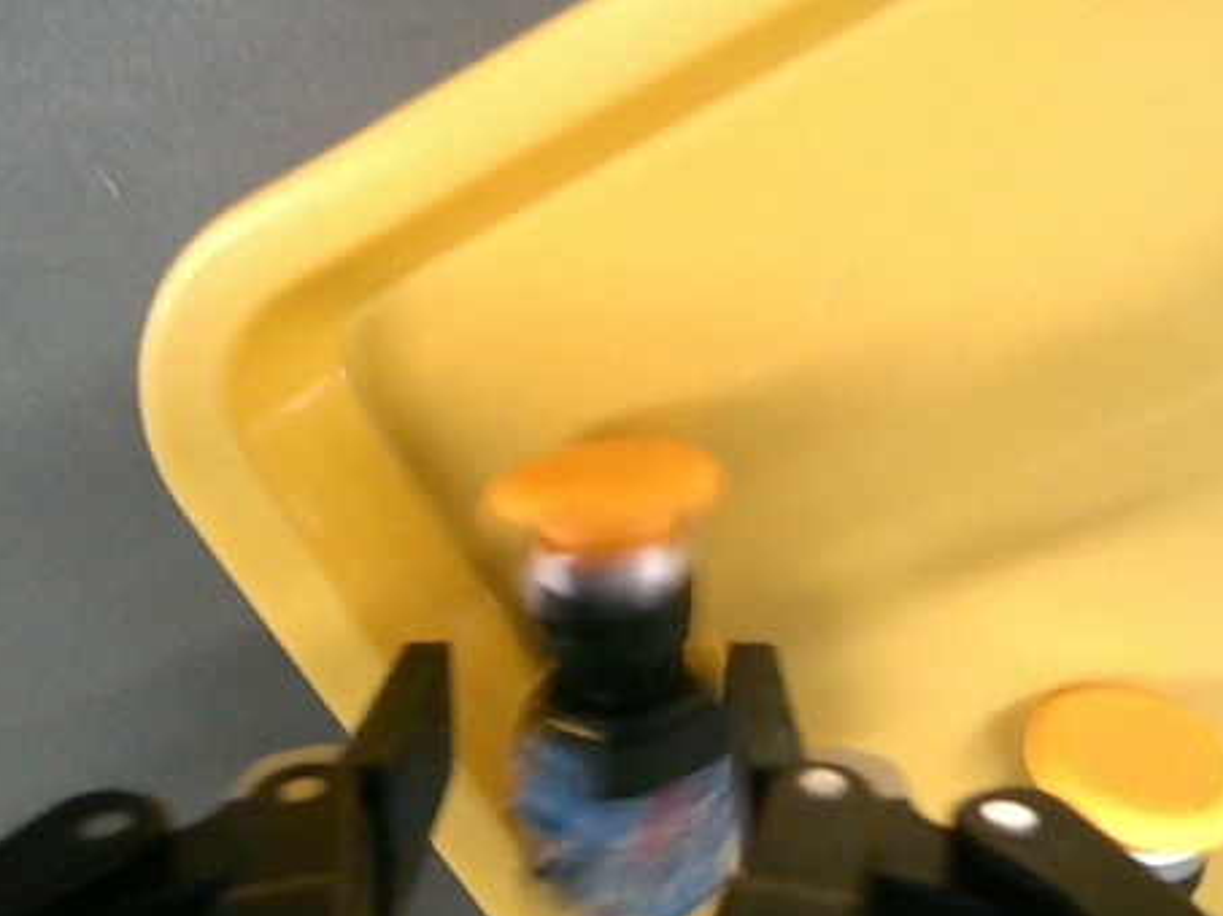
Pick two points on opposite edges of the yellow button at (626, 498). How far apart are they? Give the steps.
Physical size ≈ 4.3 cm
Endpoints: (481, 498), (719, 498)
Size in pixels = 719 - 481 = 238 px
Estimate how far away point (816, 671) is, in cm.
20.9
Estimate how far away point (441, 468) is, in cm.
19.6
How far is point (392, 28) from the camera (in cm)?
17.6
